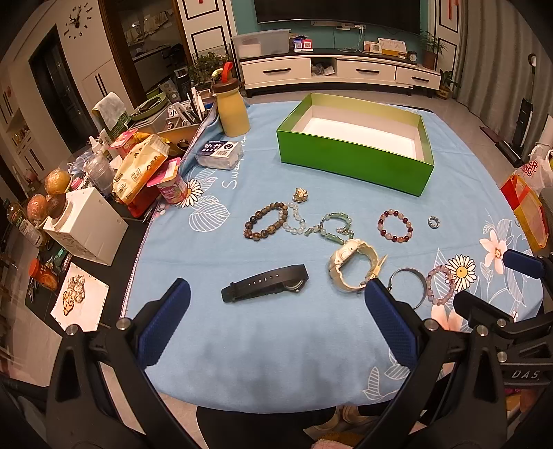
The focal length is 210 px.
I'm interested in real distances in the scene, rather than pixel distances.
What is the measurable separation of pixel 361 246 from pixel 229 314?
18.8 cm

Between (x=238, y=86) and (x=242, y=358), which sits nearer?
(x=242, y=358)

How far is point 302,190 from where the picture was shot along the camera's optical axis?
0.339m

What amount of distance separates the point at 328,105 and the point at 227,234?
384 mm

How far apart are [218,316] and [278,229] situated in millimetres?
150

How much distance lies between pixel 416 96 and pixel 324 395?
252.4 centimetres

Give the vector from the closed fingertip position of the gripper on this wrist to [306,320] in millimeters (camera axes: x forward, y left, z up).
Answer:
(98, -36, -85)

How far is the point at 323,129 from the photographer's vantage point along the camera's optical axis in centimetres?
46.0

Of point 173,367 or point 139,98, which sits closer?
point 173,367

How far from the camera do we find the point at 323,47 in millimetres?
1548

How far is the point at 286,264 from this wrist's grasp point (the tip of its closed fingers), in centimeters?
14.9

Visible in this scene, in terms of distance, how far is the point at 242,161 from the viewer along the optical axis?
0.423 metres

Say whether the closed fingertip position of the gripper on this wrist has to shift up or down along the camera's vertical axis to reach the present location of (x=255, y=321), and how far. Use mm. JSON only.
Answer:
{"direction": "down", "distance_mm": 88}

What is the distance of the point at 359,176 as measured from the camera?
13.61 inches

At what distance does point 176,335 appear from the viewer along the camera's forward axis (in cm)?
22.8

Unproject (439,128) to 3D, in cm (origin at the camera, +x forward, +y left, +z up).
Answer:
(45.0, -48.5, 27.0)

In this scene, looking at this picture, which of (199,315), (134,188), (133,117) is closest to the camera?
(199,315)

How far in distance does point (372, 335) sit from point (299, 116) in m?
0.427

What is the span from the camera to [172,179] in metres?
0.323

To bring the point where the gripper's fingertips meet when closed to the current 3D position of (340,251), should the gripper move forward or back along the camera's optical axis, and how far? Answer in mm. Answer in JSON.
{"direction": "forward", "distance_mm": 106}

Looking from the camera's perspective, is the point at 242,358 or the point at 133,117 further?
the point at 133,117

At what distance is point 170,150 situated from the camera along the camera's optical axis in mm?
442

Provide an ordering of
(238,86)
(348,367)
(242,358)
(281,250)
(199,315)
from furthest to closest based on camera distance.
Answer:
1. (238,86)
2. (281,250)
3. (199,315)
4. (242,358)
5. (348,367)

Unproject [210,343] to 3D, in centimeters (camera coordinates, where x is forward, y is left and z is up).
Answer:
(22.0, 8.1, -15.4)

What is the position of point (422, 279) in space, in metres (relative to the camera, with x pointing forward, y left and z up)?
(0.231, -0.200, -0.083)

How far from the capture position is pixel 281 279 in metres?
0.237

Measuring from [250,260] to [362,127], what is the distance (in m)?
0.408
